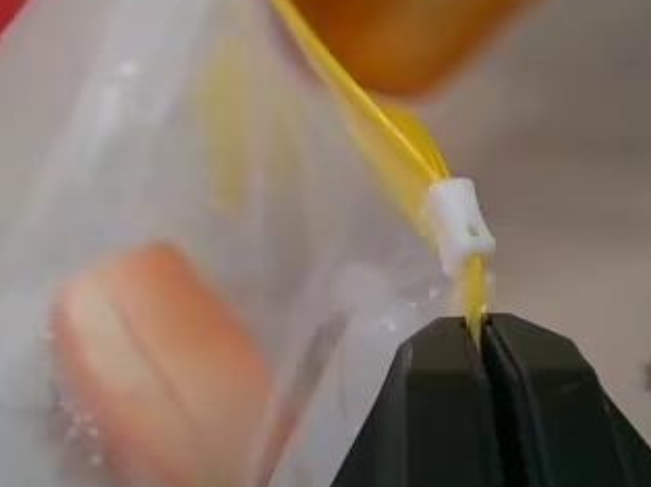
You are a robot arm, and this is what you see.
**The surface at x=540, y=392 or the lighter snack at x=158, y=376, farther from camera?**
The lighter snack at x=158, y=376 is the farther one.

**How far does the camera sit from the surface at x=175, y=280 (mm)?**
I'd say 207 mm.

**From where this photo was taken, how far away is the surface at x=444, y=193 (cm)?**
Roughly 11.2 cm.

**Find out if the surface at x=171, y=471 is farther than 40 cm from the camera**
nope

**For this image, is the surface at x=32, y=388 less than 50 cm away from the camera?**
yep

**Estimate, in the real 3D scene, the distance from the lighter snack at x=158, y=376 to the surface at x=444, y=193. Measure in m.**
About 0.101 m apart.

